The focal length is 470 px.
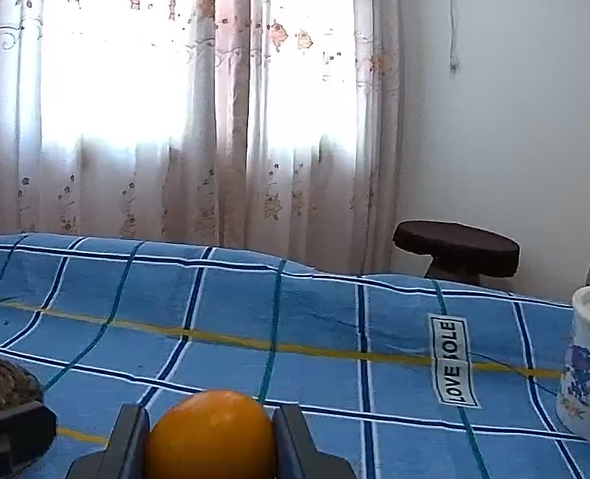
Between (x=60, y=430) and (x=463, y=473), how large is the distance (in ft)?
0.84

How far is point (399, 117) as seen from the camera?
2.46 metres

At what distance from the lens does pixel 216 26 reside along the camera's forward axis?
4.581 feet

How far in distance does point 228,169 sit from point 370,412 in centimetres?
137.7

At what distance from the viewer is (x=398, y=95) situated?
2390 millimetres

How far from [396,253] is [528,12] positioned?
1558 mm

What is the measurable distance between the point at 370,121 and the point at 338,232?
1.943 ft

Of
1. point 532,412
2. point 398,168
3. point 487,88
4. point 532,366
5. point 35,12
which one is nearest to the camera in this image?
point 532,412

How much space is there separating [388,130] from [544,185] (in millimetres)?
877

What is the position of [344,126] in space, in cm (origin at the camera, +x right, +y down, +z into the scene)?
(24.7, -53.9, 217.4)

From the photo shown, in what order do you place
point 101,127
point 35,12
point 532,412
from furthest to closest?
1. point 101,127
2. point 35,12
3. point 532,412

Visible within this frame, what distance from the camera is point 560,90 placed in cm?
203.3

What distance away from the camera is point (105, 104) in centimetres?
122.1

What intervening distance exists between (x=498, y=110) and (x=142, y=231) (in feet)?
6.32

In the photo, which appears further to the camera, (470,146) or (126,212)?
(470,146)

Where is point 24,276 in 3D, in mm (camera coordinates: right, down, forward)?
(-291, 35, 441)

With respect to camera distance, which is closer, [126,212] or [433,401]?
[433,401]

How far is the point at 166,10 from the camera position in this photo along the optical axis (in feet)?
4.31

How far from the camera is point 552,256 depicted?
2161 millimetres

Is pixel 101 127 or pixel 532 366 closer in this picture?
pixel 532 366

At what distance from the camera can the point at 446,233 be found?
2.10m

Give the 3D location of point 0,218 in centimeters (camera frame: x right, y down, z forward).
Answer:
(-72.9, -7.1, 99.6)

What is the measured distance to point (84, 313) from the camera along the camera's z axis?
1.351ft
